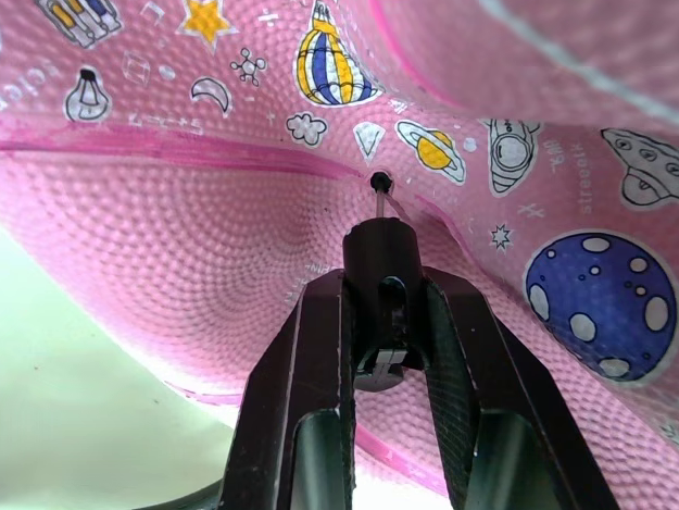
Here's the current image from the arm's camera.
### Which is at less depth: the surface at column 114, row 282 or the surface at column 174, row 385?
Looks like the surface at column 114, row 282.

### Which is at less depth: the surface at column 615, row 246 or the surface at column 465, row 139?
Looks like the surface at column 615, row 246.

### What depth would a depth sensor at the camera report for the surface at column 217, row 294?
Somewhere near 9.0 centimetres.

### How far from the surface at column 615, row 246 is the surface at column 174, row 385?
roughly 9.4 centimetres

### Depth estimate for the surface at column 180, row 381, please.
Depth: 9.5 centimetres.

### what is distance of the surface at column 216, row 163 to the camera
The depth is 8.1 centimetres.

